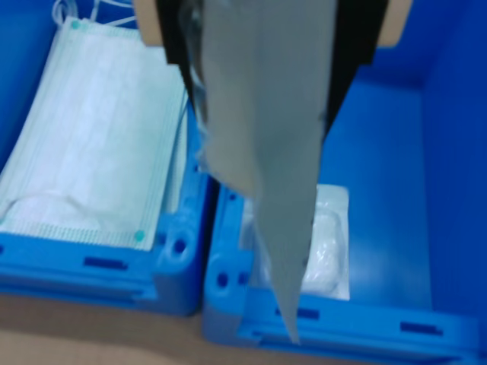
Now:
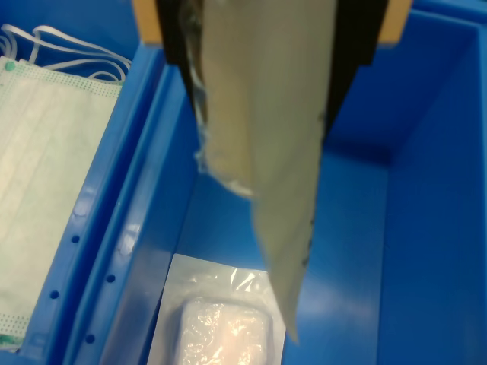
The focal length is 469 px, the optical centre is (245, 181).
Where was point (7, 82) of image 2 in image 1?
[76, 38]
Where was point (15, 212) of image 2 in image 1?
[104, 148]
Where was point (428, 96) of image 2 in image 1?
[458, 21]
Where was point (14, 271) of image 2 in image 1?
[113, 196]
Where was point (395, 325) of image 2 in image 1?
[446, 218]
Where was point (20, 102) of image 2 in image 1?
[90, 55]
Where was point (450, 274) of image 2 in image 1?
out of view
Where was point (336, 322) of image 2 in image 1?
[391, 224]
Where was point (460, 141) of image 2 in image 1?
out of view
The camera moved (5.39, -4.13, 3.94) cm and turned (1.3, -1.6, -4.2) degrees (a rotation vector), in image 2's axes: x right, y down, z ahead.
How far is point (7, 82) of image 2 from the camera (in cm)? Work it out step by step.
Match in image 1: (76, 38)
Lens distortion: small
With the camera's turn undone = (76, 38) rotated by (-1.3, 1.6, 4.2) degrees = (102, 40)
Parallax in x = 102 - 7 = 95 px
Pixels from centre = 102 - 245 = -143 px
Depth = (focal length * move right - pixels from centre * move ahead) / parallax = (469 * 5.39 - (-143) * 3.94) / 95 = (2527.91 - (-563.42)) / 95 = 3091.33 / 95 = 32.5 cm
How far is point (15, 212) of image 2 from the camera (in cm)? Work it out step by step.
Match in image 1: (104, 148)
Lens distortion: small
With the camera's turn undone = (104, 148) rotated by (-1.3, 1.6, 4.2) degrees = (121, 149)
Parallax in x = 121 - 15 = 106 px
Pixels from centre = 121 - 245 = -124 px
Depth = (focal length * move right - pixels from centre * move ahead) / parallax = (469 * 5.39 - (-124) * 3.94) / 106 = (2527.91 - (-488.56)) / 106 = 3016.47 / 106 = 28.5 cm
